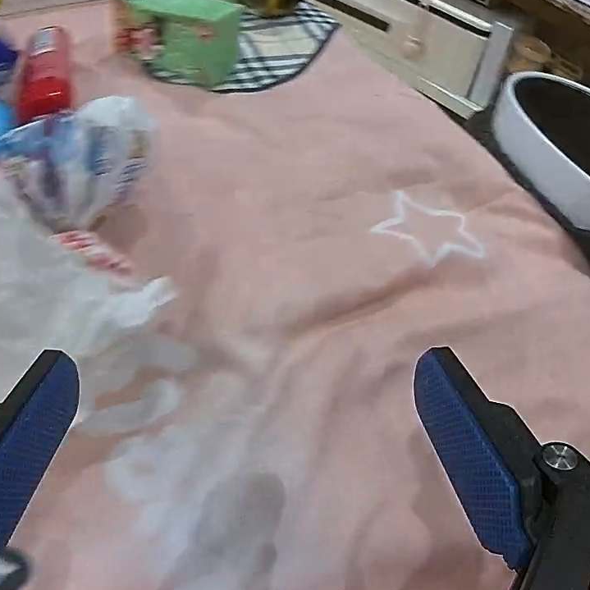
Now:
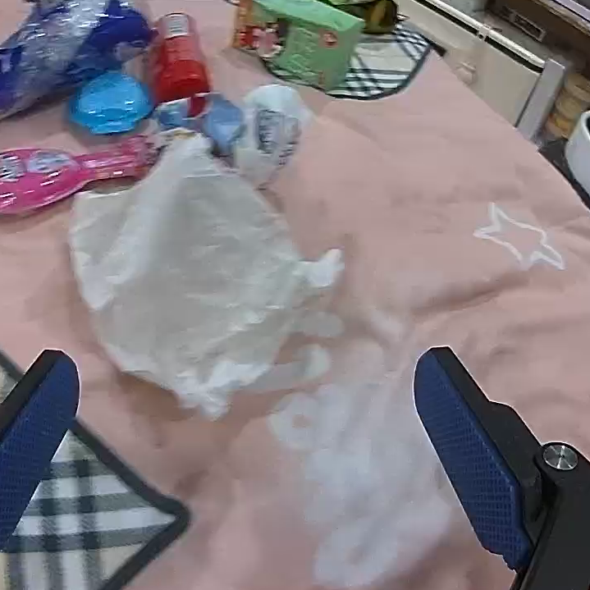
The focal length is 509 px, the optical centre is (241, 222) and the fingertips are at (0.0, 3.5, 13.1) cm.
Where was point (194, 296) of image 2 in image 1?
[1, 345]
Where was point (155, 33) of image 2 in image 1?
[19, 53]
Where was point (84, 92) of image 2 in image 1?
out of view
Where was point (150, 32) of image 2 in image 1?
[13, 53]
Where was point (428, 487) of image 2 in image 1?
[288, 538]
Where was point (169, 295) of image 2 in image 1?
out of view
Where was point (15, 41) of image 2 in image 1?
out of view
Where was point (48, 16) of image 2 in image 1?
out of view
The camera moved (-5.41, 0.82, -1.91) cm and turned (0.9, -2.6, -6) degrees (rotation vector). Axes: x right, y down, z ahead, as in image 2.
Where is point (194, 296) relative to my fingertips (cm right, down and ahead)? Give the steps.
In image 1: (1, 345)
Lens distortion: too large to triangulate
Depth by eye ≈ 15.7 cm
Right of the camera = (x − centre x) × depth ÷ focal length = (194 − 241) × 15.7 ÷ 509 = -1.4 cm
Down from the camera = (y − centre y) × depth ÷ focal length = (296 − 222) × 15.7 ÷ 509 = 2.3 cm
From the fingertips = (right, down, depth) − fingertips = (-1.4, 2.3, 15.7) − (0.0, 3.5, 13.1) = (-1.4, -1.2, 2.6) cm
Between the fingers? no
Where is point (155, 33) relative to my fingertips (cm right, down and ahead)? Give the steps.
In image 1: (19, 53)
Lens distortion: too large to triangulate
Depth by eye ≈ 28.9 cm
Right of the camera ≈ -5.2 cm
Down from the camera ≈ -11.4 cm
From the fingertips = (right, down, depth) − fingertips = (-5.2, -11.4, 28.9) − (0.0, 3.5, 13.1) = (-5.2, -14.9, 15.8) cm
Between the fingers? no
